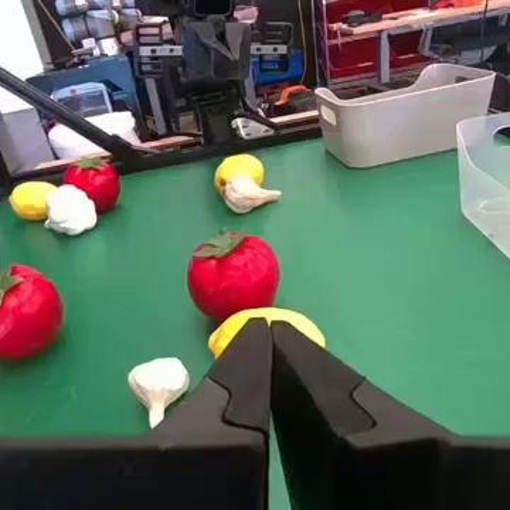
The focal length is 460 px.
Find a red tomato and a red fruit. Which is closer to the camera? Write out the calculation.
Red tomato: pixel (92, 176), depth ≈ 56.2 cm
Red fruit: pixel (14, 303), depth ≈ 32.3 cm
Comparison: 32.3 < 56.2
Closer to the camera: red fruit
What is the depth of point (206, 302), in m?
0.323
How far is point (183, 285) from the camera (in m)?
0.408
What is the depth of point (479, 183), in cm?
37.1
